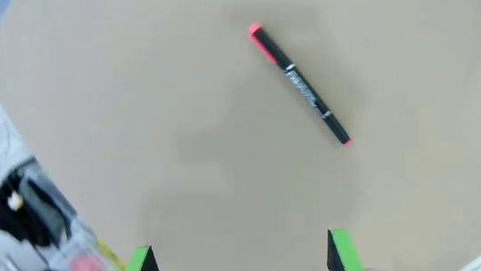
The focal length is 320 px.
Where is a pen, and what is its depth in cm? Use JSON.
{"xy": [300, 84], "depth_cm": 27.0}
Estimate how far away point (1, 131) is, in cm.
152.7
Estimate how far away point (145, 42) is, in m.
0.29
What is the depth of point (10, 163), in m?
1.59
